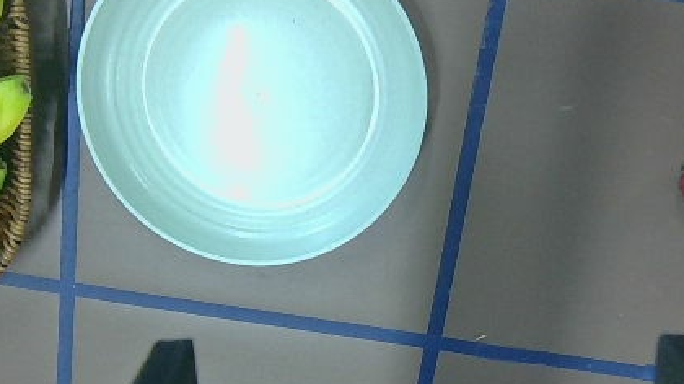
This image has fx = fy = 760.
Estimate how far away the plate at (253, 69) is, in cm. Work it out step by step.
Physical size: about 19.6 cm
Edge pixels: (77, 90), (425, 90)
Apparent size = 425 - 77 = 348 px
Depth = focal length * physical size / apparent size = 760 * 19.6 / 348 = 42.8 cm
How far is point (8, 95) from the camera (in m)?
0.396
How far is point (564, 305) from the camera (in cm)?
48.0
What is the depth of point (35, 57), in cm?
45.1
